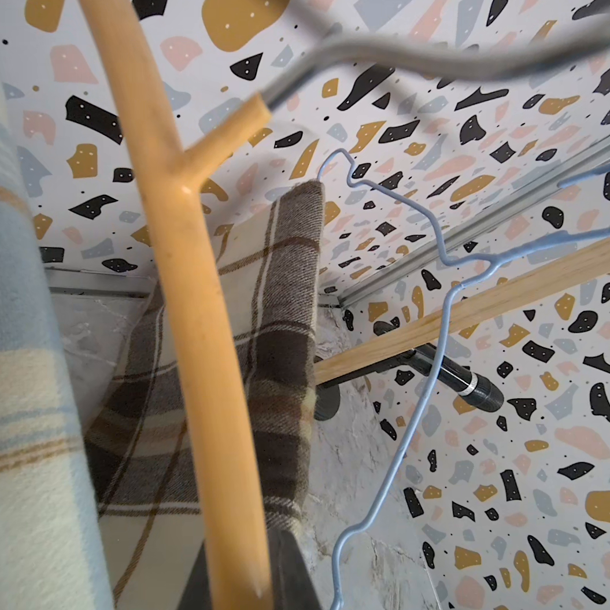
Left or right: where is the cloth at column 137, row 439 relative to the jaws?
a. left
b. right
Answer: a.
Give me the range from the camera to the cloth at column 137, row 439.
a. 3.9 cm
b. 17.7 cm
c. 8.3 cm
d. 37.9 cm
Answer: d.
